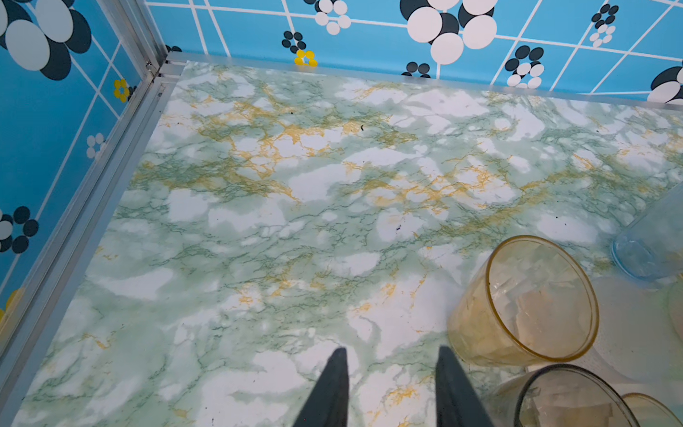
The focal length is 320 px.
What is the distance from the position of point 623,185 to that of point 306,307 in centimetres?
47.8

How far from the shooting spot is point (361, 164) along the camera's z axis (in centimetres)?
43.6

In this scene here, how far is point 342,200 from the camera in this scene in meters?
0.412

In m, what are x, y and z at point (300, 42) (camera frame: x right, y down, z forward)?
(-0.064, -0.263, 0.518)

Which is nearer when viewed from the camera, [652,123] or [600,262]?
[600,262]

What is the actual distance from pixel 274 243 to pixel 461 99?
0.359 m

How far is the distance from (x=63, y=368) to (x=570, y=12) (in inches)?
28.73

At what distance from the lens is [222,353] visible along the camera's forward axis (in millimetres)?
337

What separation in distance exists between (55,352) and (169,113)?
0.272 m

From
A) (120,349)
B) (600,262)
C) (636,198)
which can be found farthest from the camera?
(636,198)

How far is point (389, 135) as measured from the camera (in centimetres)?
46.1

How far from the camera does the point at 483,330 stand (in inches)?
9.36

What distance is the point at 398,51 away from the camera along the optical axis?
0.514 m

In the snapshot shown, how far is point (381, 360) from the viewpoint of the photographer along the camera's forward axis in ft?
1.086

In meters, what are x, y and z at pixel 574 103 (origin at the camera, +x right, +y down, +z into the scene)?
(0.414, -0.181, 0.503)

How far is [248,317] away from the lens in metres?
0.351

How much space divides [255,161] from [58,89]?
22.9 centimetres

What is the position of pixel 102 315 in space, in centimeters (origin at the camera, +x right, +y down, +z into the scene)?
(-22.0, 8.7, 35.3)

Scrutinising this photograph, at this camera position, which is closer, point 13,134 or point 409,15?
point 13,134

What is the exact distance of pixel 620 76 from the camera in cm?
51.1

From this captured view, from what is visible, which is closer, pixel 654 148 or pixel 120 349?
pixel 120 349

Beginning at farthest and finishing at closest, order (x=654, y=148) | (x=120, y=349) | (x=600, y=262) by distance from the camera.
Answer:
(x=654, y=148), (x=600, y=262), (x=120, y=349)

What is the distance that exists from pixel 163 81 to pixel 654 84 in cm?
86.5
